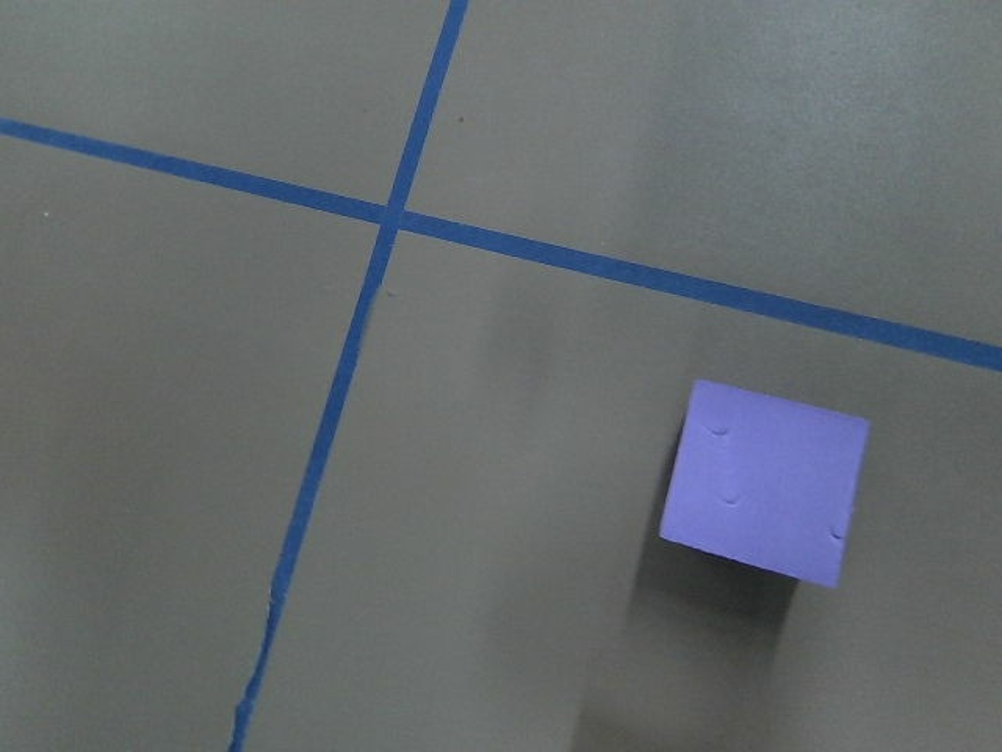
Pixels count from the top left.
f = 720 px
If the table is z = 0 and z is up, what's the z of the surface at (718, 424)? Its height is 0.060 meters.
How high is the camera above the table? The camera is at 0.336 meters.
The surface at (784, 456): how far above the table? It's 0.060 meters up.
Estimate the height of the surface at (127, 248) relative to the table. Its height is 0.000 meters.
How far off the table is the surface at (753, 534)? It's 0.061 meters up.
